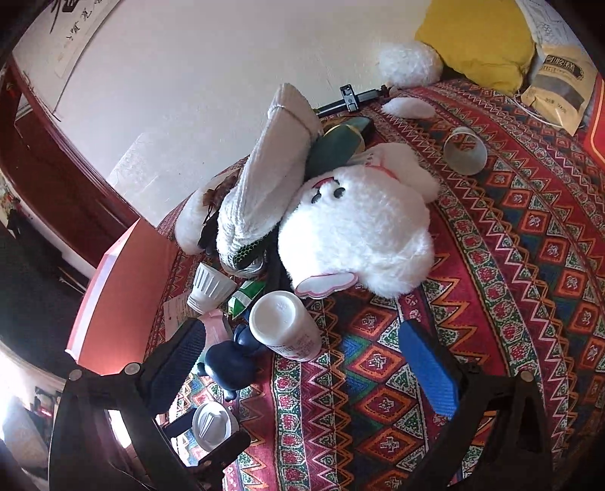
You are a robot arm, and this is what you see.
Input: So how far away from us is pixel (280,266) in this picture? In inches, please. Leave out the unit.
Output: 8.6
Input: Depth estimate for pixel (409,288), please. In inches, please. Leave out the unit.
Output: 5.6
Input: How long would a straight line from pixel (237,128) to pixel (280,266) be? In inches, please. Leave out the unit.
Output: 23.3
Input: Give me the direct distance from pixel (285,448) to pixel (409,288). In inches, please. Leave out the unit.
Output: 6.7
Input: So how far away from us is pixel (285,448) in this picture? In inches, please. Leave out the unit.
Output: 5.8
Input: What's the depth of pixel (428,255) in this frame? In inches, please. Leave out the unit.
Output: 5.5
Input: Range to pixel (422,132)? In inches, please. Leave out the unit.
Output: 11.6
Input: Estimate the distance that separates pixel (422,132) and pixel (428,255). In inches, please. Leave out the unit.
Output: 10.5
